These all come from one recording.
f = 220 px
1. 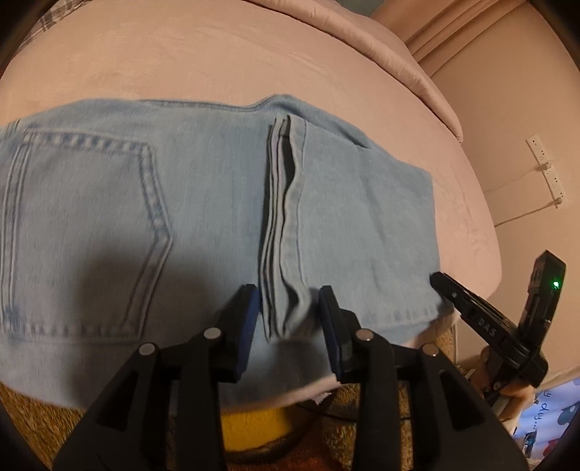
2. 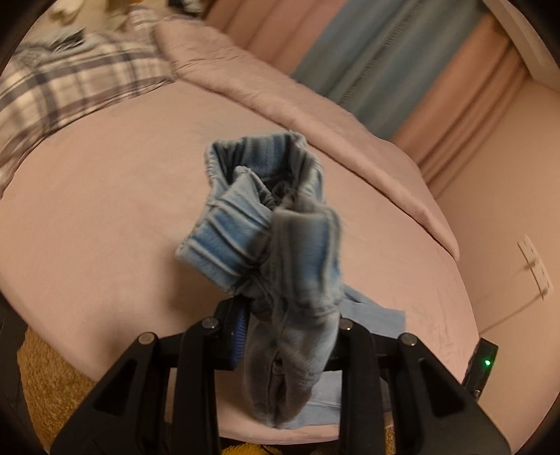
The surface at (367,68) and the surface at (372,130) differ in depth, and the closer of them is the surface at (367,68).
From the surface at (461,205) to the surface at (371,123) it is 101.3 centimeters.
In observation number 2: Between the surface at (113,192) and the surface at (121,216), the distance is 4.4 centimeters.
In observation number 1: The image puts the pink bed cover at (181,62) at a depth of 14.4 centimeters.
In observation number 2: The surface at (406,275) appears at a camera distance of 46.8 centimeters.
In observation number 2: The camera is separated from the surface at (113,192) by 21.7 centimeters.
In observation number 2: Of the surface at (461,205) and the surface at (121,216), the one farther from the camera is the surface at (461,205).
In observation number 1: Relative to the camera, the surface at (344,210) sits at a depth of 15.4 centimeters.
